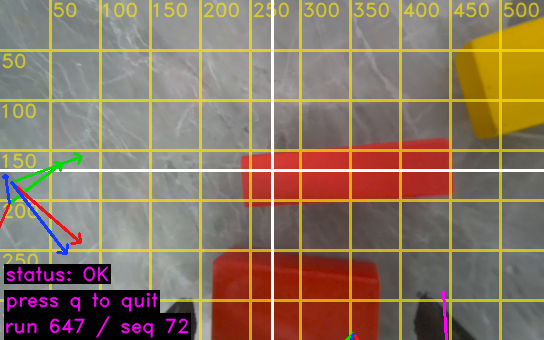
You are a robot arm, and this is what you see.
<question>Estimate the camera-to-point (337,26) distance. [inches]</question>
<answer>4 inches.</answer>
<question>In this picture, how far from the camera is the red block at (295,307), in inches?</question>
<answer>4 inches.</answer>
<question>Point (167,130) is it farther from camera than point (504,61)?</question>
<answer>Yes.</answer>
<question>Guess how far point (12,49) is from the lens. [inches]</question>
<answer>6 inches.</answer>
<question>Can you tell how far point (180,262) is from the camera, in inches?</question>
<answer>5 inches.</answer>
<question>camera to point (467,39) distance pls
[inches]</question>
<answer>4 inches.</answer>
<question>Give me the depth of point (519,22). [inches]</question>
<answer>4 inches.</answer>
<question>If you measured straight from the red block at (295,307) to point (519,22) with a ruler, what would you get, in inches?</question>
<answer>5 inches.</answer>
